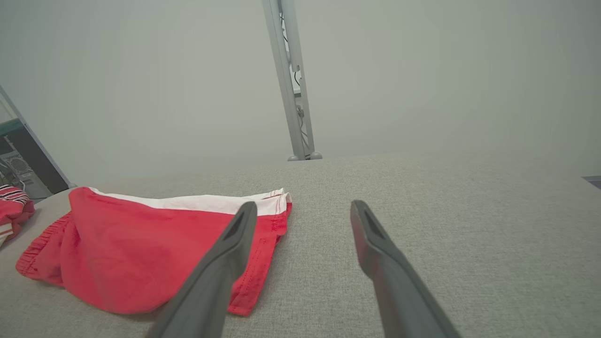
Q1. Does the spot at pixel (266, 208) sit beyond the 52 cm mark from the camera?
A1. nope

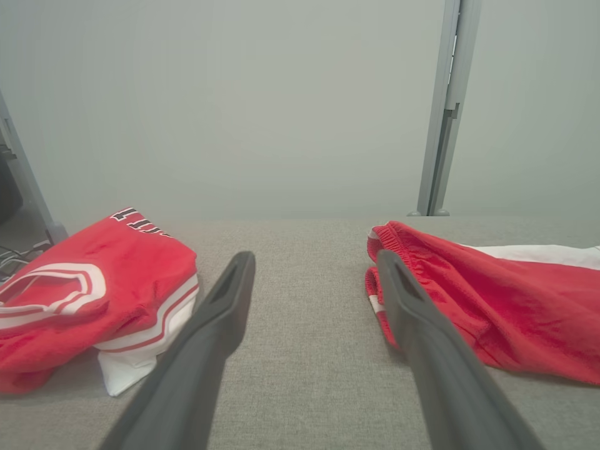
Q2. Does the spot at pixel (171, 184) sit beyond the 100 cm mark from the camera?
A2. nope

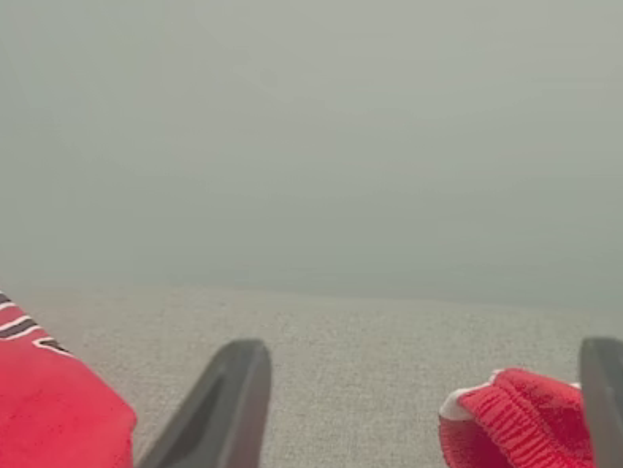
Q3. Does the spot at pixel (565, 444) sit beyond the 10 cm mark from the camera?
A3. yep

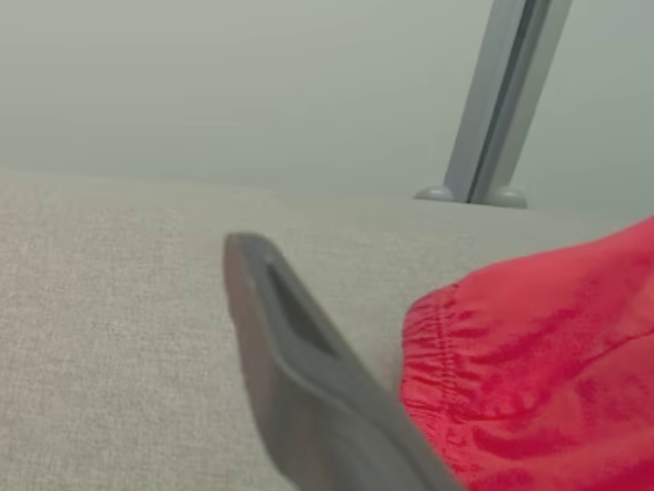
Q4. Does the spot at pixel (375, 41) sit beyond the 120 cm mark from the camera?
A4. nope

